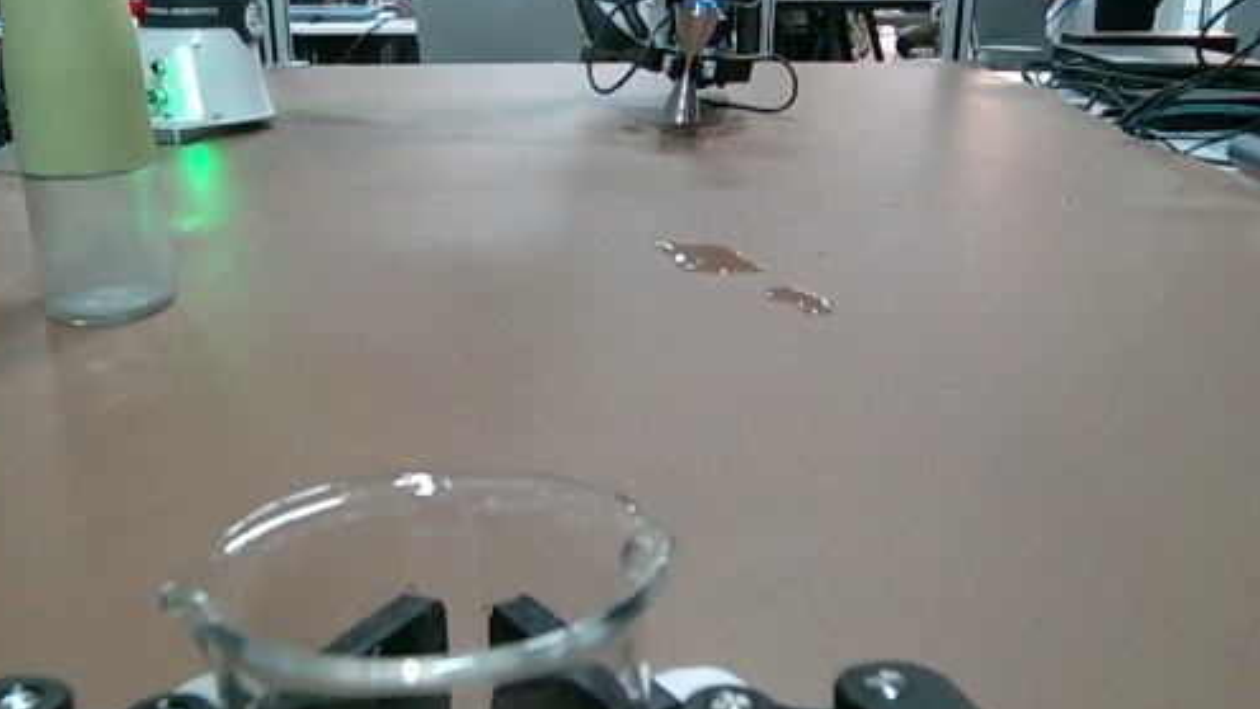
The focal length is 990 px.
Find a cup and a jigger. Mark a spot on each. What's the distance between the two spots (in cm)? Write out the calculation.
Cup: pixel (463, 580), depth ~ 14.6 cm
Jigger: pixel (699, 11), depth ~ 106.5 cm
Gap across the image ~ 36.3 cm
Depth gap = 106.5 - 14.6 = 91.9 cm
Straight-line distance = sqrt(gap across the image**2 + depth gap**2) = sqrt(36.3**2 + 91.9**2) = 98.8 cm
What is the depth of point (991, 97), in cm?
126.0
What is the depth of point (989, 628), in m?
0.292
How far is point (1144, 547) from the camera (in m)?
0.330
